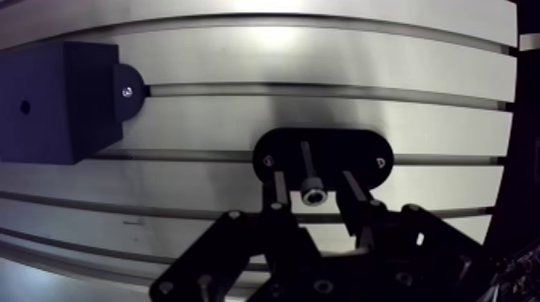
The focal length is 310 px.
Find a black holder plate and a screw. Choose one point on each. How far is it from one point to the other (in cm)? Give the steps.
Black holder plate: at (351, 150), depth ≈ 20.9 cm
Screw: at (126, 91), depth ≈ 20.8 cm
Gap in the image plane ≈ 16.7 cm
Depth gap = 20.9 - 20.8 = 0.1 cm
Straight-line distance = √(gap in the image plane² + depth gap²) = √(16.7² + 0.1²) = 16.7 cm
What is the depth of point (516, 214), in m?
0.231
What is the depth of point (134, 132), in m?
0.227
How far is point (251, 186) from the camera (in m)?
0.234
